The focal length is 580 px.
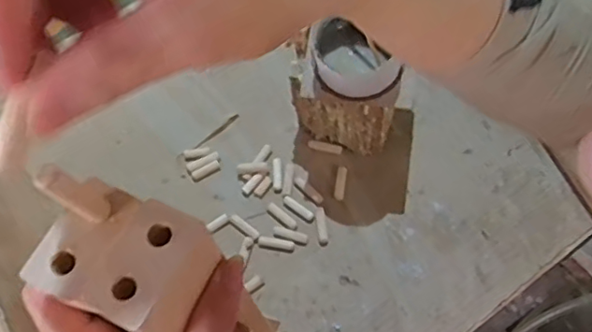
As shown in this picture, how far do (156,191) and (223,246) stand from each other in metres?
0.106

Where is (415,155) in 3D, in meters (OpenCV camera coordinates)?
(0.140, -0.012, 0.666)

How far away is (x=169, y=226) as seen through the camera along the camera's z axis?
0.762 ft

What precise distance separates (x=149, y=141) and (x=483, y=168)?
15.96 inches

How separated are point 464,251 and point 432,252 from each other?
0.035m

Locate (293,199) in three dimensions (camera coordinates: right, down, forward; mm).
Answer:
(-3, 39, 664)

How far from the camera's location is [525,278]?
2.012ft

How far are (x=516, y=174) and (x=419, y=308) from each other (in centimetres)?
19.7

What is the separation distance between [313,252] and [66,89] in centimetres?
49.0

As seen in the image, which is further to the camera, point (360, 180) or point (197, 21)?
point (360, 180)

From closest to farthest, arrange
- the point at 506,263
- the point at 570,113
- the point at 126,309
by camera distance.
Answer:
the point at 126,309, the point at 570,113, the point at 506,263

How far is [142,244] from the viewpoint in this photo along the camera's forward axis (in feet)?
0.757

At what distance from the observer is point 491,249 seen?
2.040 feet

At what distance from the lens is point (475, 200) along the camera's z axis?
65.4 centimetres

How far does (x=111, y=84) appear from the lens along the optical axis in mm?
172

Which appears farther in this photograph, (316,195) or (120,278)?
(316,195)

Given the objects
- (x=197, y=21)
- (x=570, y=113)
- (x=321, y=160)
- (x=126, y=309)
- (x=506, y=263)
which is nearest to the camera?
(x=197, y=21)

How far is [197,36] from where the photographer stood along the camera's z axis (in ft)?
0.549

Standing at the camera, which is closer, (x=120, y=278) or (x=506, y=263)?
(x=120, y=278)

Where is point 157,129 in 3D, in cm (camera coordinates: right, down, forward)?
(-16.8, -4.4, 72.0)

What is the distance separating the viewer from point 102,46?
0.549ft

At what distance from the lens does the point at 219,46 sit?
171 mm

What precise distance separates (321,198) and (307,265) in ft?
0.259
